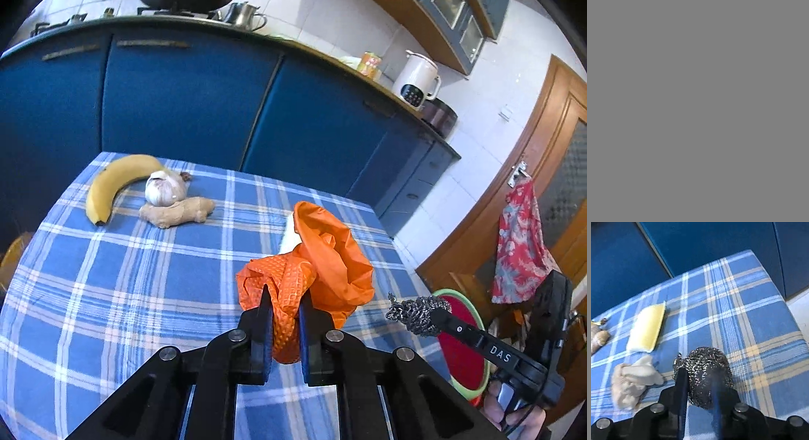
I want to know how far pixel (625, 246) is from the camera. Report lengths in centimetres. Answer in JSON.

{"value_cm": 49.2}

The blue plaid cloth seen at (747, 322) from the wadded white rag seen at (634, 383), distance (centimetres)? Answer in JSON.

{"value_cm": 15.6}

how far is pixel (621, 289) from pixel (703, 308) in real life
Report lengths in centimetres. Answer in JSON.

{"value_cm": 43.9}

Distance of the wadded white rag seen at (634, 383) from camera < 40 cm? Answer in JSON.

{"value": true}

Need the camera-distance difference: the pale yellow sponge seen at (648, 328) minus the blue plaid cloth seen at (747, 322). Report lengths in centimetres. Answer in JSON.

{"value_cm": 4.8}

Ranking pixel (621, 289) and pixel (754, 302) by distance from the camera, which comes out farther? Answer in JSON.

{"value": "pixel (621, 289)"}

